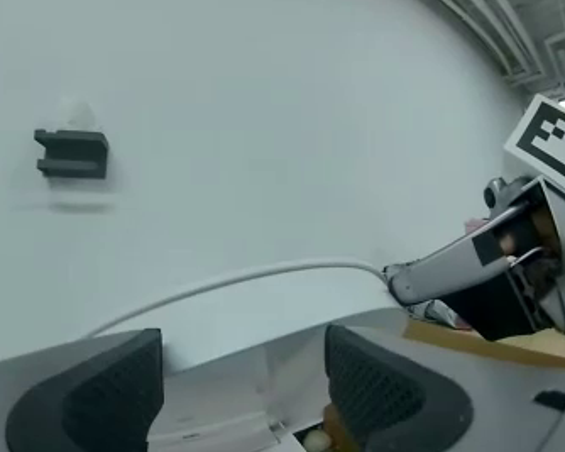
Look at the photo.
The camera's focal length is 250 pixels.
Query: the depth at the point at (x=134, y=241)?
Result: 61cm
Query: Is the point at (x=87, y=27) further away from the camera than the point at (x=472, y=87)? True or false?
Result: False
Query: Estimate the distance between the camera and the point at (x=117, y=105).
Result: 57cm
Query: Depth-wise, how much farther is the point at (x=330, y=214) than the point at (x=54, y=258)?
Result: 41cm
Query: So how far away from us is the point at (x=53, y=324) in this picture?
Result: 50cm
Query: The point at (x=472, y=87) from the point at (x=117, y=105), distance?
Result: 245cm
